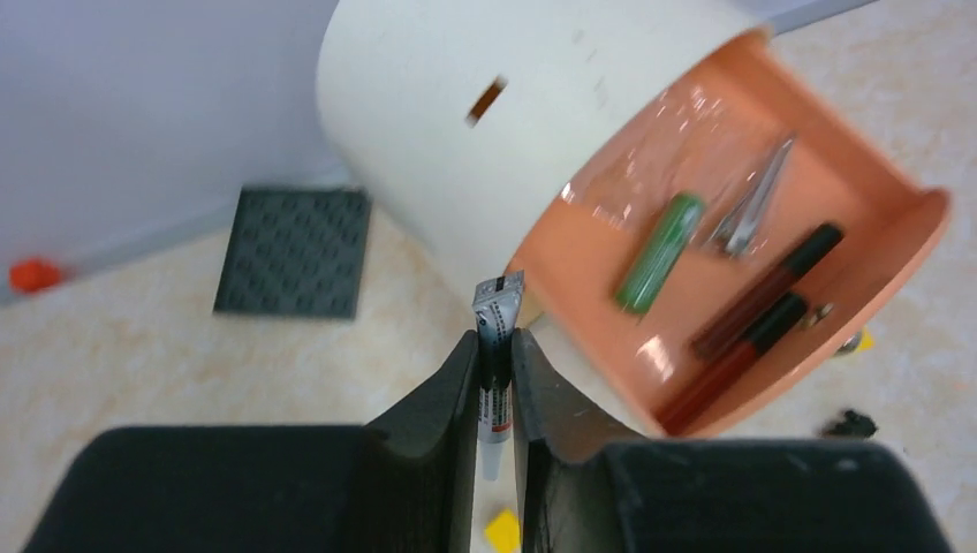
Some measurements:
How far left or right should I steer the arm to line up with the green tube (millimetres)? right by 89 mm
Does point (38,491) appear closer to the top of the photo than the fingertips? no
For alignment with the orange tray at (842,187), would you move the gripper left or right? right
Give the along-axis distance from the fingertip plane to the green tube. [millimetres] around 99 mm
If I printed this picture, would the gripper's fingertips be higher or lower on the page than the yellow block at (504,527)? higher
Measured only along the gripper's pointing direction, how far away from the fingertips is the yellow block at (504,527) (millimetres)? around 14 mm
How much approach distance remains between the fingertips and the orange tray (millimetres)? around 136 mm
